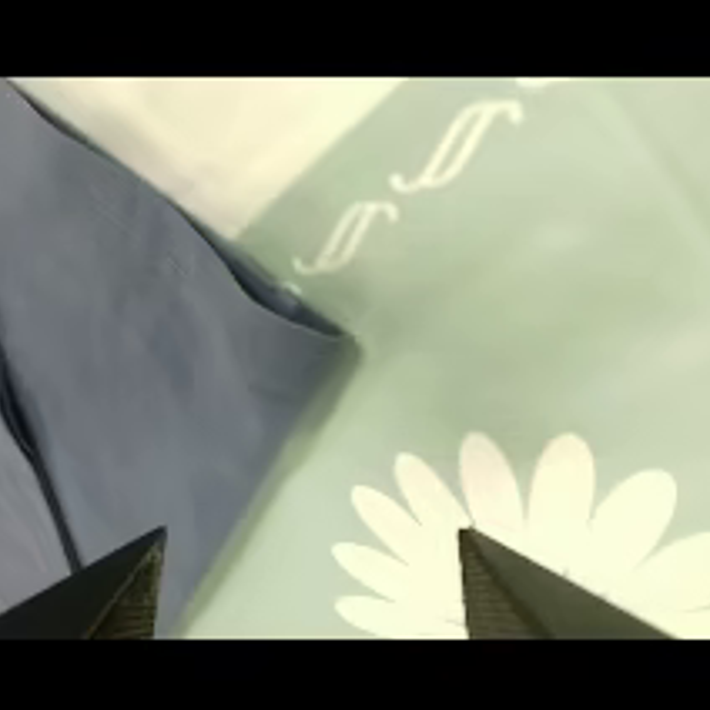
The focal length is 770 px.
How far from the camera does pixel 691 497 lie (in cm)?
17.8

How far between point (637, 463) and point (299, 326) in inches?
3.64

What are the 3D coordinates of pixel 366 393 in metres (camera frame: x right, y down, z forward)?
(0.003, 0.011, 0.212)

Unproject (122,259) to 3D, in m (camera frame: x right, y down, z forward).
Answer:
(-0.073, -0.030, 0.240)

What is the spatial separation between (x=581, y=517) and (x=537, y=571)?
0.106ft

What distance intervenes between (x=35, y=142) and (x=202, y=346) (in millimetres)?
84

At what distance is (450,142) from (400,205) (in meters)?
0.019

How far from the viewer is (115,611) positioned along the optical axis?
0.150 meters

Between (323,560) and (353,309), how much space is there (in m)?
0.086

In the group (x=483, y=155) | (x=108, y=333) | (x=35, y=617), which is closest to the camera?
(x=35, y=617)

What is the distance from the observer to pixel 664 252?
0.538 ft

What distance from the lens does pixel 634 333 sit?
171 mm

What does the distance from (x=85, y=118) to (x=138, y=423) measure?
0.100 m

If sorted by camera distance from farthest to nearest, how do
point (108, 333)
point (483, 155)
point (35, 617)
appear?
point (108, 333) > point (483, 155) > point (35, 617)

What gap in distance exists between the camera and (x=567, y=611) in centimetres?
14.3

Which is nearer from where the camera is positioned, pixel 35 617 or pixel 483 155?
pixel 35 617

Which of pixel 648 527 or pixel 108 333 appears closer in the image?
pixel 648 527

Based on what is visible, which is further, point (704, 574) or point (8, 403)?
point (8, 403)

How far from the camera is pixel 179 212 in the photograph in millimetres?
222

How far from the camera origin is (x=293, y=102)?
0.196 m

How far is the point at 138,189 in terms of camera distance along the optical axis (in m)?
0.227

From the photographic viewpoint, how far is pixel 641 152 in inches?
6.35

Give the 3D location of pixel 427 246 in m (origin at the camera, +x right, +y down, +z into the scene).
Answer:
(0.017, -0.026, 0.190)
